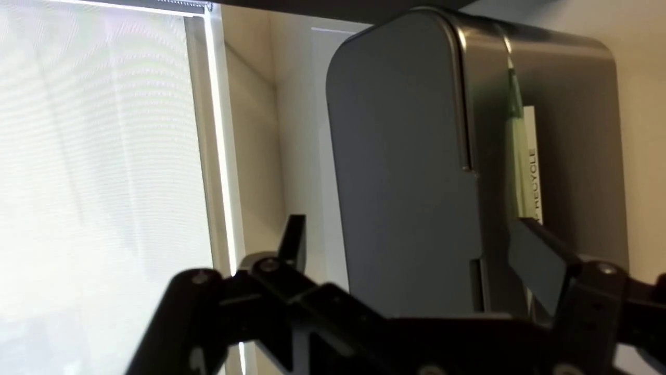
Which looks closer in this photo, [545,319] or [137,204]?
[545,319]

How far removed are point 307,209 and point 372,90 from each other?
22.49 inches

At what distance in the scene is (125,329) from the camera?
0.792m

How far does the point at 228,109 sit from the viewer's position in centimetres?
77.7

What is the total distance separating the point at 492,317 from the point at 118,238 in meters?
0.821

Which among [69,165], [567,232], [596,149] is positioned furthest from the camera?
[69,165]

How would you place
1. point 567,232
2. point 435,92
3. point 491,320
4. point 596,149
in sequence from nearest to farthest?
point 491,320 < point 435,92 < point 567,232 < point 596,149

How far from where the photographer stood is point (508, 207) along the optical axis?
0.227 m

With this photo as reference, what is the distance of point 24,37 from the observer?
651 mm

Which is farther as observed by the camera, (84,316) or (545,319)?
(84,316)

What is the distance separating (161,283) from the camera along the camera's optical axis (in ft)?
2.689

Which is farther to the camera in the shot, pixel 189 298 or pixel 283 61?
pixel 283 61

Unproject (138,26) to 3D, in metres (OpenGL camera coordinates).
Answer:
(-0.381, 0.315, -0.739)

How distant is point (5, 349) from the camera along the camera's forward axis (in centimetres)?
68.7

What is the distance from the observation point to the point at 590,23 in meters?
0.336

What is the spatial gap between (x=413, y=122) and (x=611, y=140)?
202 millimetres

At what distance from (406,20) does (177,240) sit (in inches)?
29.36

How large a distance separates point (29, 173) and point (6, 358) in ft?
1.103

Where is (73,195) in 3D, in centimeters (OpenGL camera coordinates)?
(-48.9, -1.1, -71.4)

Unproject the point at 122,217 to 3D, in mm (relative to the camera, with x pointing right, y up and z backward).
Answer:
(-426, -58, -763)

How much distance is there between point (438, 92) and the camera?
0.216 m

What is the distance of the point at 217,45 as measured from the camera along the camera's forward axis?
30.24 inches

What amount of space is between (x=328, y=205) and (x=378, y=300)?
18.02 inches
